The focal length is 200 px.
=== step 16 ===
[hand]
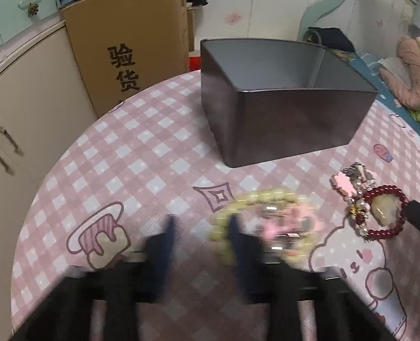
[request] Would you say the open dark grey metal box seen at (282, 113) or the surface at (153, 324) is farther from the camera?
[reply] The open dark grey metal box seen at (282, 113)
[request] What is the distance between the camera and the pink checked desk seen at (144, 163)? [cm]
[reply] 15.9 cm
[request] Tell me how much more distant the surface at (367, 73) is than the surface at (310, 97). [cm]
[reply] 85.7 cm
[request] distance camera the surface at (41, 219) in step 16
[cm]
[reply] 12.3 cm
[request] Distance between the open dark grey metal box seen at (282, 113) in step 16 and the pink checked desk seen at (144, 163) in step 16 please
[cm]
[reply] 11.0 cm
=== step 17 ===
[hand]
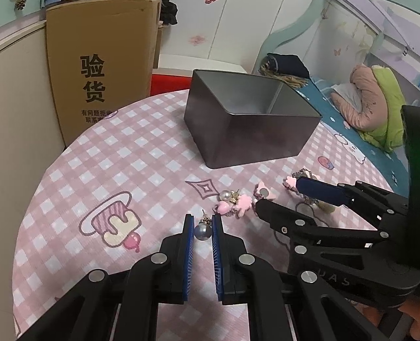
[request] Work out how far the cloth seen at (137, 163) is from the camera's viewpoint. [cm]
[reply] 19.3 cm
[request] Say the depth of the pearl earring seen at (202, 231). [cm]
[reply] 12.6 cm
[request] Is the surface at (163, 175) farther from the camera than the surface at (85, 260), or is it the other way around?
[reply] The surface at (163, 175)
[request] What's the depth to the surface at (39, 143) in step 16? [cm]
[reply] 50.6 cm
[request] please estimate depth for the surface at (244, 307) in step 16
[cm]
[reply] 9.9 cm
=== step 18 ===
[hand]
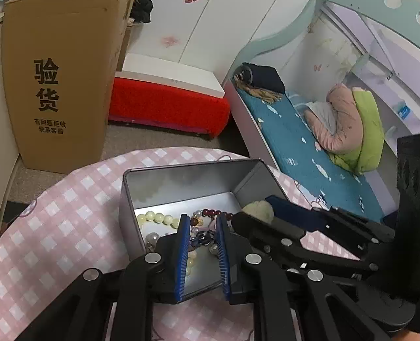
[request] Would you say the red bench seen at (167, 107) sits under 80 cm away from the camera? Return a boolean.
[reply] False
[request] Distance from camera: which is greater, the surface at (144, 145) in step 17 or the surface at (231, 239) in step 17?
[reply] The surface at (144, 145) in step 17
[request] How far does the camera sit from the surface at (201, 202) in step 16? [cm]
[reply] 14.0 cm
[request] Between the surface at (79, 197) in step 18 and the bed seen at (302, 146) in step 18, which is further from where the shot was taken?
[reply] The bed seen at (302, 146) in step 18
